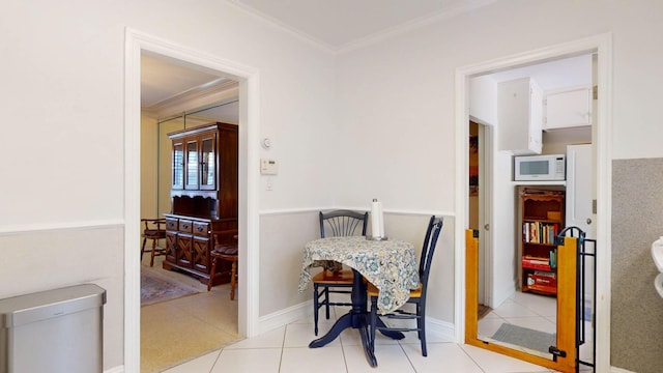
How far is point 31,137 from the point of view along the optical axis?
175cm

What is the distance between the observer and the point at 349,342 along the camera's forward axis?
269cm

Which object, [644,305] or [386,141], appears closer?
[644,305]

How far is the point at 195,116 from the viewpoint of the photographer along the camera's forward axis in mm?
5855

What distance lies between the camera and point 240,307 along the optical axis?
2.84 meters

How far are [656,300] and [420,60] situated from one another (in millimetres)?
2304

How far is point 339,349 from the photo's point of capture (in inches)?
101

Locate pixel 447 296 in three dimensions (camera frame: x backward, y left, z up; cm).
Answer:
(-279, -95, -91)

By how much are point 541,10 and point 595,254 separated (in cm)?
169

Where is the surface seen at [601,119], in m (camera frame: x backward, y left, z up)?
(-2.14, -1.71, 0.42)

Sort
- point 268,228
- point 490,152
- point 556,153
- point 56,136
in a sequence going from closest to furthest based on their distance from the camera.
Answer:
1. point 56,136
2. point 268,228
3. point 490,152
4. point 556,153

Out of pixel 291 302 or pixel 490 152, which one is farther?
pixel 490 152

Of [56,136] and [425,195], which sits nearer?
[56,136]

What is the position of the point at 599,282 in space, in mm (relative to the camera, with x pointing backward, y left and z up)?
(-2154, -1703, -609)

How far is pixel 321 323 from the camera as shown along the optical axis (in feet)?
10.1

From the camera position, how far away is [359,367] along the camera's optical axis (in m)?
2.32

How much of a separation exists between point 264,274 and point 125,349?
3.60 feet

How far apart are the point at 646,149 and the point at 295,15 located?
8.58 ft

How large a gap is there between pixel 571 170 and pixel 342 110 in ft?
9.06

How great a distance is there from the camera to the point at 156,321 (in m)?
3.12

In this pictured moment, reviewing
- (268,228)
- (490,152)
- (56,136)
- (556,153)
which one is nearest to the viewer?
(56,136)

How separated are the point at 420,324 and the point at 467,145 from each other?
144 centimetres

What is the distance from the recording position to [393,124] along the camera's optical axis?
10.2ft
